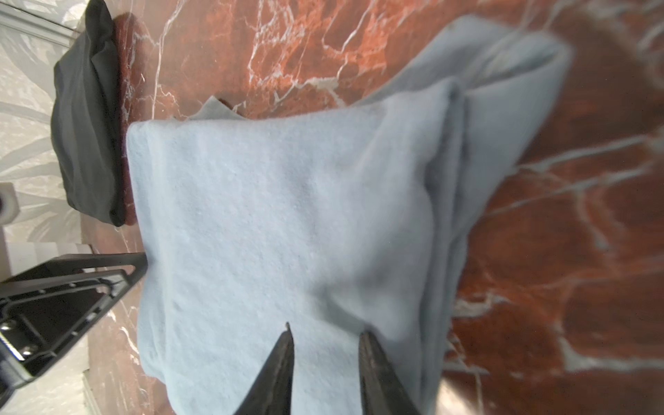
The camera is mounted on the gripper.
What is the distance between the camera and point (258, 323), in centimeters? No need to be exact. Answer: About 12cm.
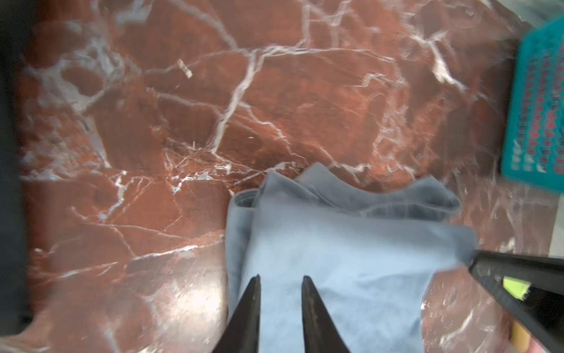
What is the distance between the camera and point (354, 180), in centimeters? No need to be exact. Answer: About 21cm.
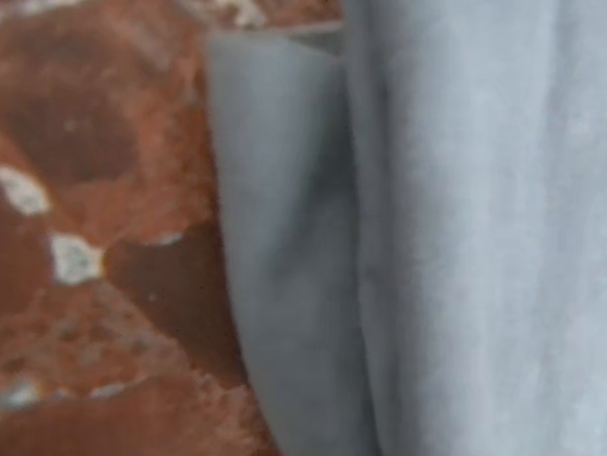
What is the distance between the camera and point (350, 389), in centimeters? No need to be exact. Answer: About 8cm.
